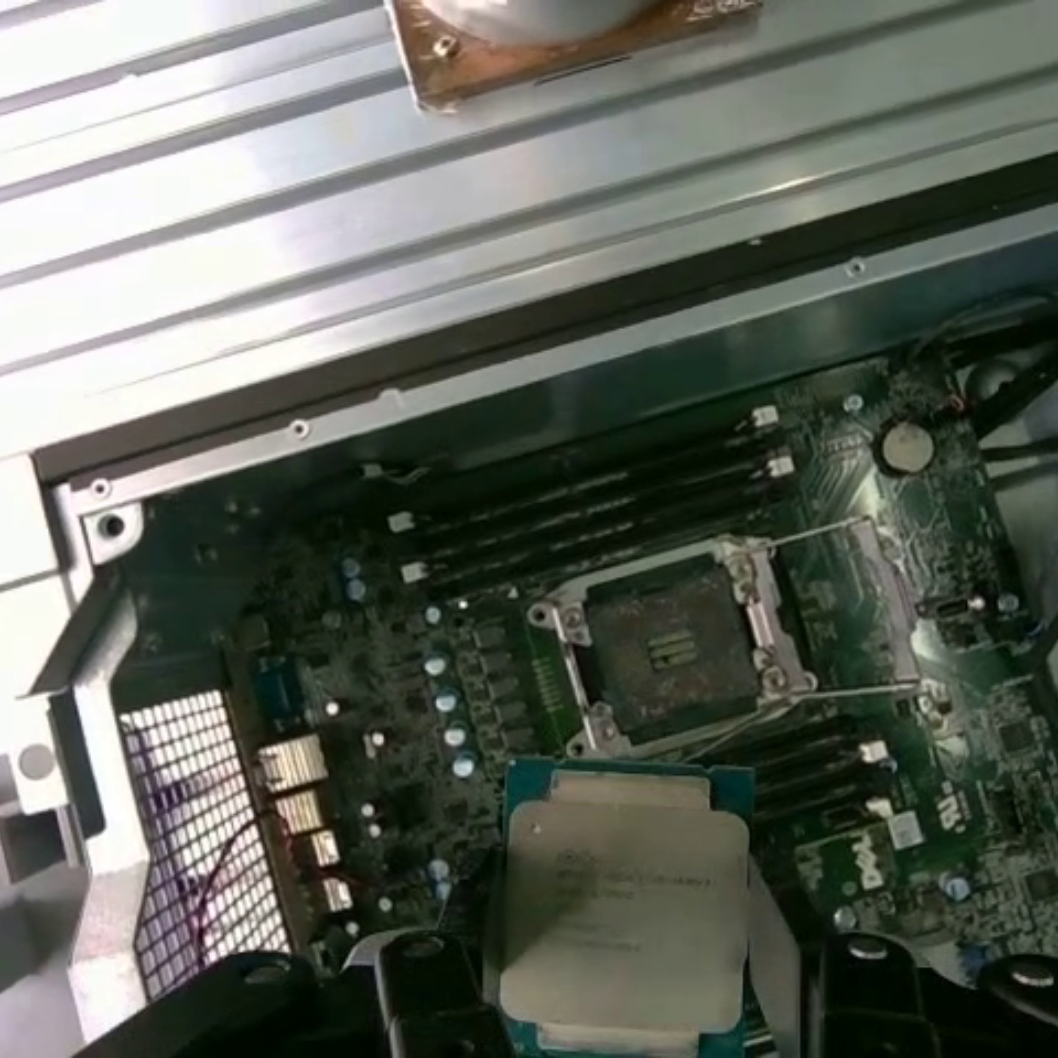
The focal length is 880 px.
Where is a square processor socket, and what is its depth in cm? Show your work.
Location: (677, 644)
Endpoints: (573, 680), (778, 611)
Apparent span = sqrt((778 - 573)^2 + (680 - 611)^2) = 216 px
Actual span ≈ 8.5 cm
Distance from the camera = focal length * actual span / apparent span = 880 * 8.5 / 216 = 34.6 cm
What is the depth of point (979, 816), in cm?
34.4
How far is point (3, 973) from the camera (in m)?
0.346
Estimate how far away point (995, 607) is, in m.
0.350
